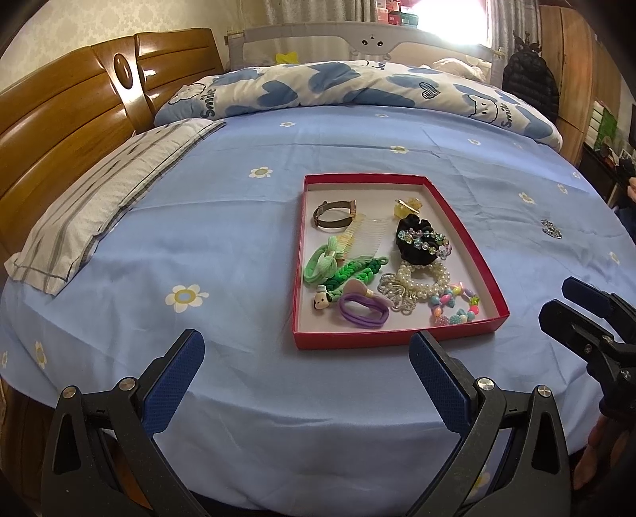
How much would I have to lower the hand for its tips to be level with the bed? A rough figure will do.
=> 3 in
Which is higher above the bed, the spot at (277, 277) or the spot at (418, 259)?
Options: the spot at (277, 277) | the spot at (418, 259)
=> the spot at (418, 259)
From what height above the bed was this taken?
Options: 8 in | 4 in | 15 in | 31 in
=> 8 in
